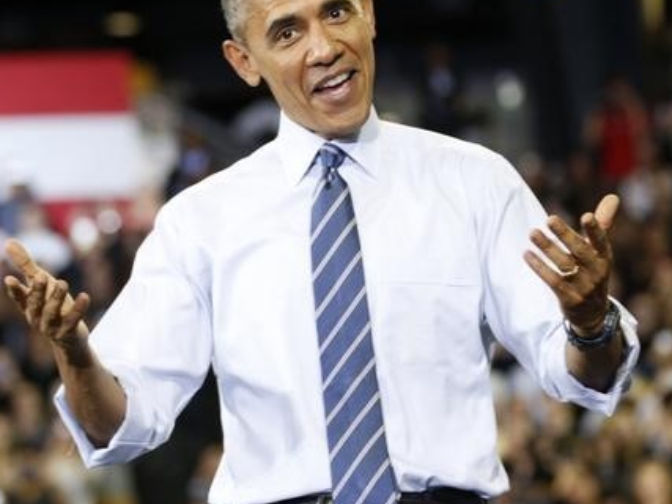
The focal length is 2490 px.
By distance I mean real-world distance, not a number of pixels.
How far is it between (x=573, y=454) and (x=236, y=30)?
9.75 meters

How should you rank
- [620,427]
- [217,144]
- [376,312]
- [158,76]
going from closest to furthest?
[376,312]
[620,427]
[217,144]
[158,76]

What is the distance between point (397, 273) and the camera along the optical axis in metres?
4.47

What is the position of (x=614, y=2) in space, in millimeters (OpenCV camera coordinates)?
(2696, -2414, 24115)

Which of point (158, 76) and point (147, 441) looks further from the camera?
point (158, 76)

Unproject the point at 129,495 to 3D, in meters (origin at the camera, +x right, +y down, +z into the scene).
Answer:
(-1.23, 1.45, 14.83)

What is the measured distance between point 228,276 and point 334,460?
429 mm

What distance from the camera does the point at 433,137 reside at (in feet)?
15.5

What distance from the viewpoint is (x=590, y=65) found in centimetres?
2308

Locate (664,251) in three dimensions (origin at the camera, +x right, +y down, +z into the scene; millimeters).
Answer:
(2258, -5, 17098)

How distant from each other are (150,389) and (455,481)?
58 centimetres

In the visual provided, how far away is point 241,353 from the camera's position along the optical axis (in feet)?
14.7

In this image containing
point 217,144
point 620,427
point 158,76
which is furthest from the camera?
point 158,76

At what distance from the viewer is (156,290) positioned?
456cm

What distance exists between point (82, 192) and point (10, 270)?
4570 mm

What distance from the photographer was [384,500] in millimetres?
4284

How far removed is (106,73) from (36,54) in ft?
23.1

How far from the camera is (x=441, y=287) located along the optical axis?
14.7 feet

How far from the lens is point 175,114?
23995 mm

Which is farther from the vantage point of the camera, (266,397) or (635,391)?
(635,391)

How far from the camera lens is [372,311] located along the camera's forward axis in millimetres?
4422

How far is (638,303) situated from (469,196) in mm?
11927

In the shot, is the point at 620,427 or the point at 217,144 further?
the point at 217,144
